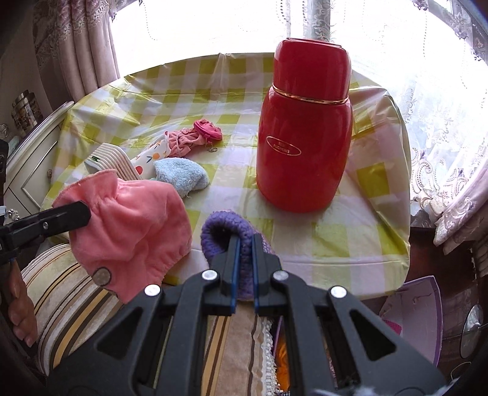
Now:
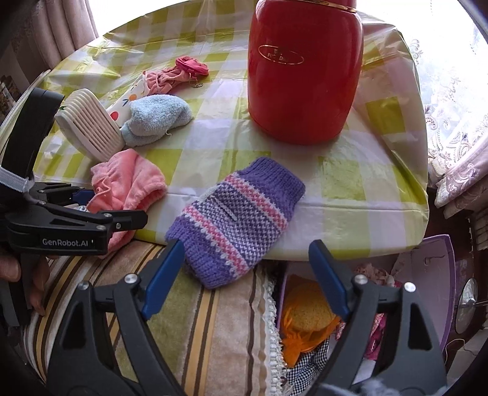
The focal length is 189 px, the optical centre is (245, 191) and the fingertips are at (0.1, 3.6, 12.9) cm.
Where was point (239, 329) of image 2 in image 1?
[242, 351]
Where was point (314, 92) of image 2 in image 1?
[308, 176]
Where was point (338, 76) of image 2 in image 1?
[329, 161]
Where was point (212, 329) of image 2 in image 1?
[222, 350]
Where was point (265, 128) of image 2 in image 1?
[270, 200]
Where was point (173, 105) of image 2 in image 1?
[193, 172]
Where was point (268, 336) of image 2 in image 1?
[265, 360]
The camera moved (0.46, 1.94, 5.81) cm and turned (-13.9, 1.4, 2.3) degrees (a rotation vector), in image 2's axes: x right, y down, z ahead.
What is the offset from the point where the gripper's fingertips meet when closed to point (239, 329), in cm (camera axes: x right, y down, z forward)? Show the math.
In image 1: (242, 351)
Lens distortion: too large to triangulate
Estimated depth ≈ 11.9 cm
Right of the camera ≈ -0.5 cm
Down from the camera ≈ 10.9 cm
From the fingertips = (right, down, depth) - fingertips = (-0.5, 10.9, 11.9) - (0.1, 3.6, 12.9) = (-0.6, 7.3, -1.0) cm
If I closed now, would that point be between the fingertips? no
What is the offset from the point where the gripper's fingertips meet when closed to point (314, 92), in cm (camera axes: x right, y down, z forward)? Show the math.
In image 1: (308, 176)
Lens distortion: too large to triangulate
Estimated depth ≈ 15.4 cm
Right of the camera ≈ 6.6 cm
Down from the camera ≈ -9.5 cm
From the fingertips = (right, down, depth) - fingertips = (6.6, -9.5, 15.4) - (0.1, 3.6, 12.9) = (6.5, -13.1, 2.5) cm
If I closed now, would that point be between the fingertips? no
